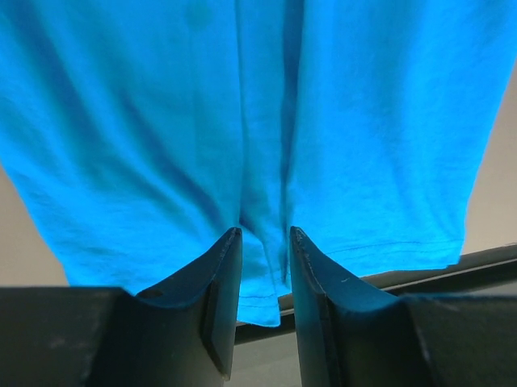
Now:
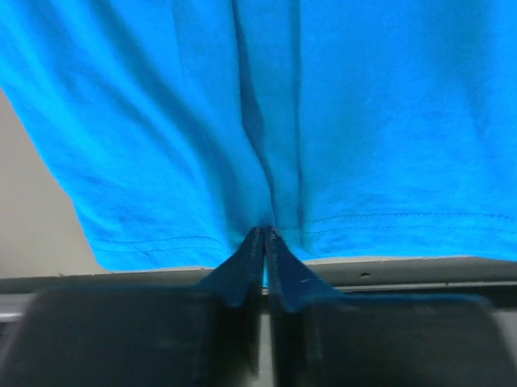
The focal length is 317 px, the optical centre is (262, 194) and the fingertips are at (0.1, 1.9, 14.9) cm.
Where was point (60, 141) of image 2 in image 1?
[67, 220]
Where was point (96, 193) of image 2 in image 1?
[99, 263]
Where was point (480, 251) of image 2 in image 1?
[403, 267]
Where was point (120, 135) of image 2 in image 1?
[130, 209]
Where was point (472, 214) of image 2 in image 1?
[397, 243]
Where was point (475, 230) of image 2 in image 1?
[400, 253]
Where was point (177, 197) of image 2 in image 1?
[180, 256]
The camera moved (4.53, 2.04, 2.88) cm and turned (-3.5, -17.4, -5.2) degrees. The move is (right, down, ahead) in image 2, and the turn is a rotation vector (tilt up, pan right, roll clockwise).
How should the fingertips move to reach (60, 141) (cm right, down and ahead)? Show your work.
In image 1: (67, 220)
Lens distortion: small
With the camera's turn undone = (67, 220) rotated by (3.5, 17.4, 5.2) degrees = (181, 187)
Shift in x = 181 - 60 = 121 px
Pixels from centre = 181 - 262 = -81 px
Depth = (focal length · move right - pixels from centre · move ahead) / shift = (317 · 4.53 - (-81) · 2.88) / 121 = (1436.01 - (-233.28)) / 121 = 1669.29 / 121 = 13.8 cm
Right of the camera = (x - centre x) · depth / focal length = (60 - 262) · 13.8 / 317 = -8.8 cm
Down from the camera = (y - centre y) · depth / focal length = (141 - 194) · 13.8 / 317 = -2.3 cm
Offset = (right, down, depth) - fingertips = (-8.8, -2.3, 13.8) - (0.1, 1.9, 14.9) = (-8.9, -4.2, -1.1) cm
Between the fingers? no
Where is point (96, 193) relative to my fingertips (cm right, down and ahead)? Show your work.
In image 1: (99, 263)
Lens distortion: small
With the camera's turn undone = (99, 263) rotated by (3.5, 17.4, 5.2) degrees = (204, 228)
Shift in x = 204 - 96 = 108 px
Pixels from centre = 204 - 262 = -58 px
Depth = (focal length · move right - pixels from centre · move ahead) / shift = (317 · 4.53 - (-58) · 2.88) / 108 = (1436.01 - (-167.04)) / 108 = 1603.05 / 108 = 14.8 cm
Right of the camera = (x - centre x) · depth / focal length = (96 - 262) · 14.8 / 317 = -7.8 cm
Down from the camera = (y - centre y) · depth / focal length = (193 - 194) · 14.8 / 317 = 0.0 cm
Offset = (right, down, depth) - fingertips = (-7.8, 0.0, 14.8) - (0.1, 1.9, 14.9) = (-7.9, -1.9, -0.1) cm
Between the fingers? no
